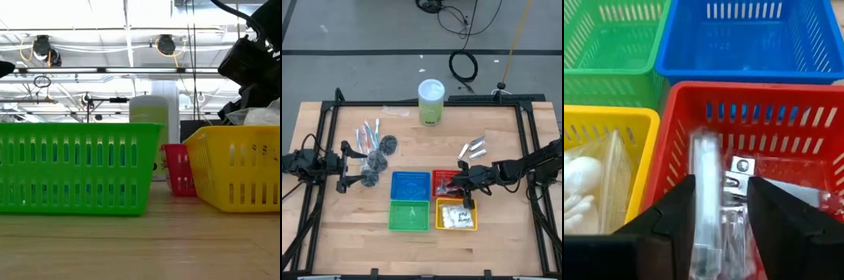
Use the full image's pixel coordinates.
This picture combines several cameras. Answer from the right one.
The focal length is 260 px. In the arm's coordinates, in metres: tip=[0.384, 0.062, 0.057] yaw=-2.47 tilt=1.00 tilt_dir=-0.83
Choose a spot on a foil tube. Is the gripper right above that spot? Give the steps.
Foil tube: pixel (705, 187)
Going straight down, the gripper lands at: (721, 207)
Gap right in the picture ≈ -0.008 m
Gap up in the picture ≈ 0.010 m
Picture right, in the arm's axes = (cos(yaw), sin(yaw)) = (cos(-2.47), sin(-2.47)) = (-0.783, -0.622)
Picture up, in the arm's axes = (-sin(yaw), cos(yaw)) = (0.622, -0.783)
Move = gap right × picture right + gap up × picture up = -0.008 × (-0.783, -0.622) + 0.010 × (0.622, -0.783) = (0.012, -0.003) m
Goal = tip + move = (0.384, 0.062) + (0.012, -0.003) = (0.396, 0.059) m
Distance to move = √(0.012² + (-0.003)²) = 0.012 m
Lined up (within 0.02 m)? 0.012 < 0.02, so yes
